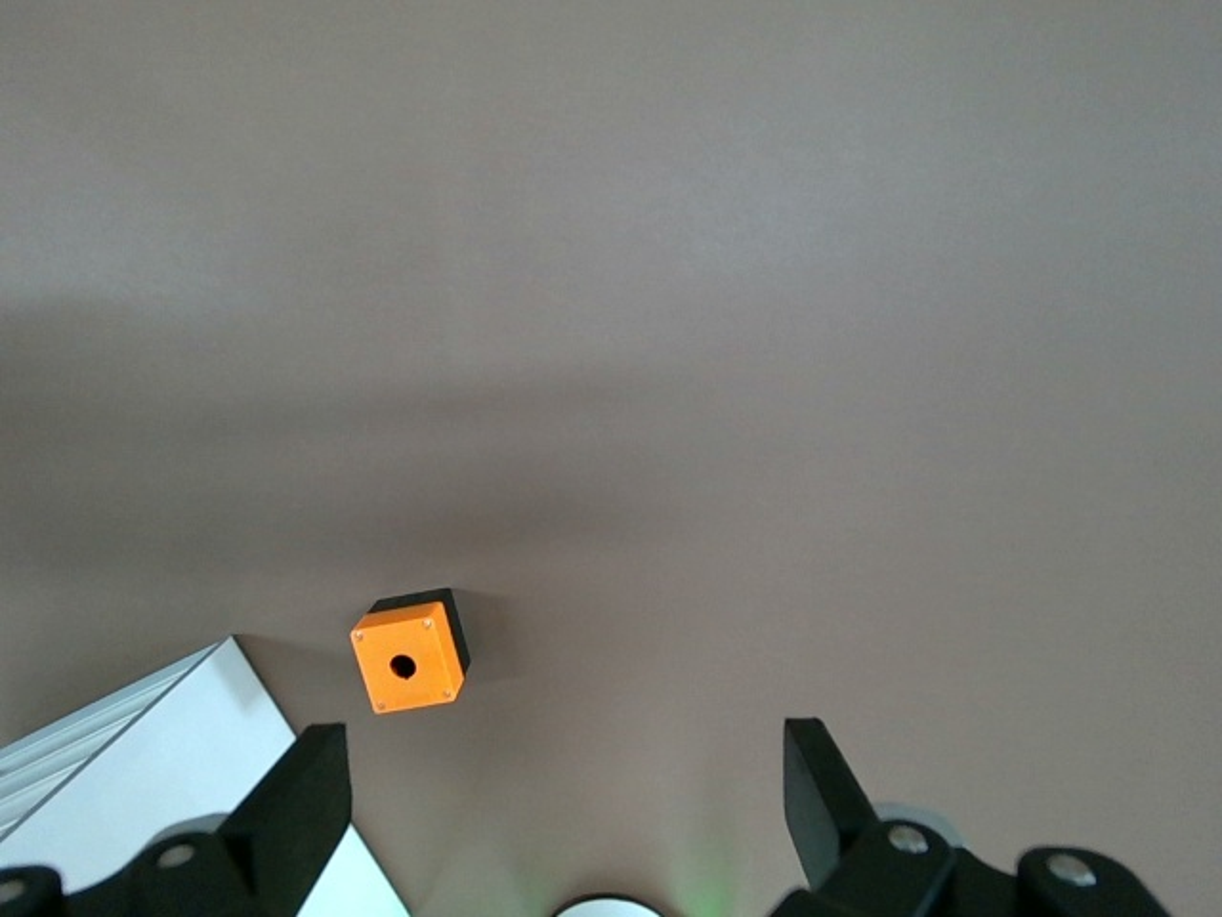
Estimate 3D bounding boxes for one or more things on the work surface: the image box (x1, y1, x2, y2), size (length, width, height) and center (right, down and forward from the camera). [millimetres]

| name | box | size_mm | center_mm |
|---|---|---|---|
| orange and black box | [349, 588, 470, 714] | [85, 82, 63] | [-165, 158, 636] |

